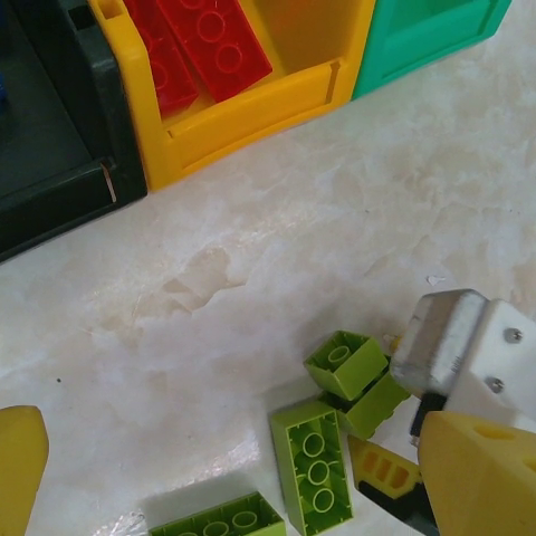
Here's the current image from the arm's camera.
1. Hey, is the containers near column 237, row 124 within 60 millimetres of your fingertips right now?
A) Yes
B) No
B
